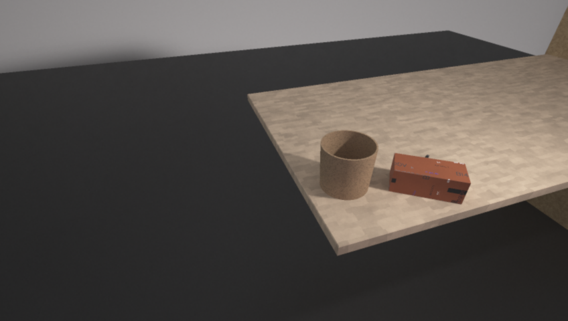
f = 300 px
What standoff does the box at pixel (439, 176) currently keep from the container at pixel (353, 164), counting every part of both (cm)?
4.8
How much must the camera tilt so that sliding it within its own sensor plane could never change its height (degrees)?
55
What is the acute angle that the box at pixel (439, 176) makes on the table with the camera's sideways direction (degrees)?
17
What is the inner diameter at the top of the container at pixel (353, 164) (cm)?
12.8
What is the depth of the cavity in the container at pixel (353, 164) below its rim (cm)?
11.5
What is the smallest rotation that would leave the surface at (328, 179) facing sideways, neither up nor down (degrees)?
3
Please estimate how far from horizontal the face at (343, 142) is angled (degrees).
88
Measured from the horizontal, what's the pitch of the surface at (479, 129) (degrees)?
0
